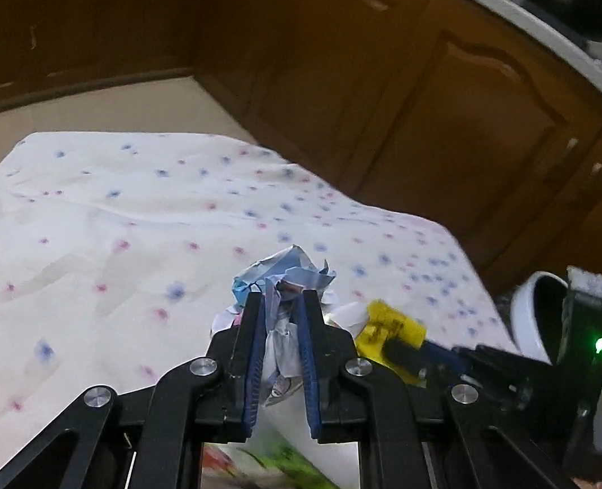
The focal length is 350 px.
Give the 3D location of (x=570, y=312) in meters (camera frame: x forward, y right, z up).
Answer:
(0.178, 0.180, -0.050)

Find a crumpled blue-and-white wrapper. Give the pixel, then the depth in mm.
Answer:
(287, 274), 141 mm

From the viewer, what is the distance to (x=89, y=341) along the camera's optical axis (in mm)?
206

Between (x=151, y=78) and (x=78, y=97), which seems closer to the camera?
(x=78, y=97)

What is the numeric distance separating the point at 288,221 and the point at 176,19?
4.134 ft

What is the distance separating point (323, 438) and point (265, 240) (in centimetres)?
24.9

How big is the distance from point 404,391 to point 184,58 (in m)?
1.579

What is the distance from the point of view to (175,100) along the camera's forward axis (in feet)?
4.094

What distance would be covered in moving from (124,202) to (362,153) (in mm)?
695

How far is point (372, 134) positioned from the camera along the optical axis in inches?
33.31

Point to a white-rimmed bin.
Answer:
(534, 316)

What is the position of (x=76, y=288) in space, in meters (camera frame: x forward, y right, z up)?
(0.224, -0.168, -0.037)

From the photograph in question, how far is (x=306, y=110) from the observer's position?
0.981 meters

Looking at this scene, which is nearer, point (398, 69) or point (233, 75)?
point (398, 69)

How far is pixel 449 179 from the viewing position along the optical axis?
73.6cm

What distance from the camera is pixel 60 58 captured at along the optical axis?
91.3 cm

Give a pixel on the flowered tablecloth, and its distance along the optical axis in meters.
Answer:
(69, 249), 0.239 meters

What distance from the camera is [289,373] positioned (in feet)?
0.391

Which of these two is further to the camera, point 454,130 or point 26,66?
point 26,66

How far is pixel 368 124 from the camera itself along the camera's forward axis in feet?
2.764
